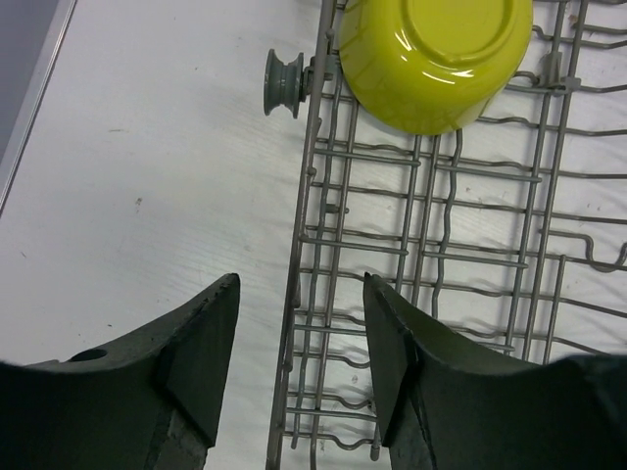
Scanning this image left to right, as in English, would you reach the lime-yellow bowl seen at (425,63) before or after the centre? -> after
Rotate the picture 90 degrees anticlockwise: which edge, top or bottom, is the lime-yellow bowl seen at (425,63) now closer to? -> top
